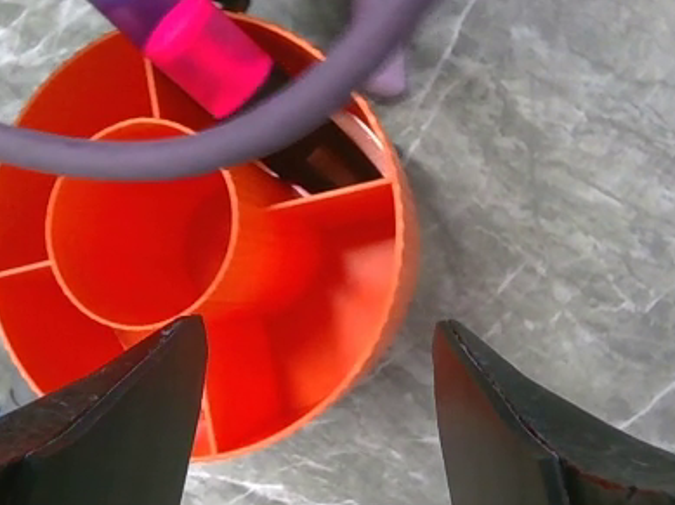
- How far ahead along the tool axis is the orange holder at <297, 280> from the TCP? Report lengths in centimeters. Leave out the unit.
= 7.6
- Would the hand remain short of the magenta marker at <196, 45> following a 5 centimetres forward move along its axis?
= yes
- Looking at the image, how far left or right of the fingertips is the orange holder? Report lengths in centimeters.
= left: 1.1
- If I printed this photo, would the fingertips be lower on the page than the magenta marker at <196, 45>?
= yes
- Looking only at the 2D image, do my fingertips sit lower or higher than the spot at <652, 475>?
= higher
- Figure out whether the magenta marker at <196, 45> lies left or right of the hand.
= left
